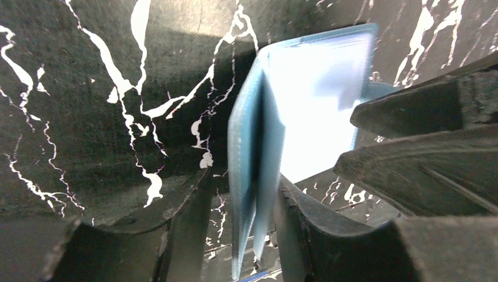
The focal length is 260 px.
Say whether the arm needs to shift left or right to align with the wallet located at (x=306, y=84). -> Right, that's it.
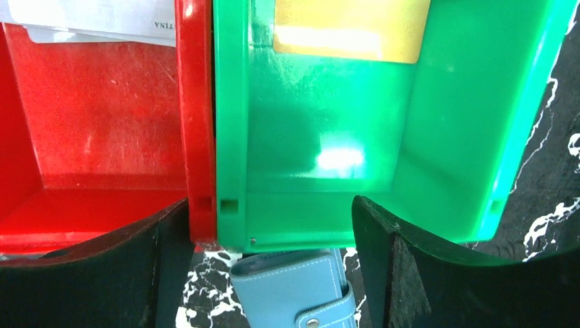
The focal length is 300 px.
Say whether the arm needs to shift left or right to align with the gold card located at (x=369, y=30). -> Right, that's it.
